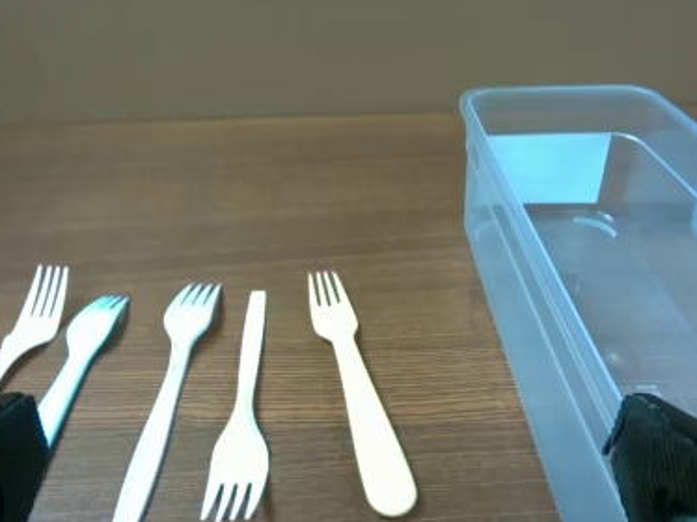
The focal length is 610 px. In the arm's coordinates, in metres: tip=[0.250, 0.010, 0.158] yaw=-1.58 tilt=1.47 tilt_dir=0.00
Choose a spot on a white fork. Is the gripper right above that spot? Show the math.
White fork: at (239, 474)
Spot straight below the gripper: below the image
Gap right in the image: about -0.047 m
Gap up in the image: about 0.106 m
Image right, in the arm's axes = (cos(yaw), sin(yaw)) = (cos(-1.58), sin(-1.58)) = (-0.009, -1.000)
Image up, in the arm's axes = (-sin(yaw), cos(yaw)) = (1.000, -0.009)
Move = gap right * image right + gap up * image up = -0.047 * (-0.009, -1.000) + 0.106 * (1.000, -0.009) = (0.106, 0.046) m
New position = tip + move = (0.250, 0.010) + (0.106, 0.046) = (0.356, 0.056) m
Distance to move = sqrt(0.106^2 + 0.046^2) = 0.116 m
Lined up (within 0.02 m)? 0.116 >= 0.02, so no
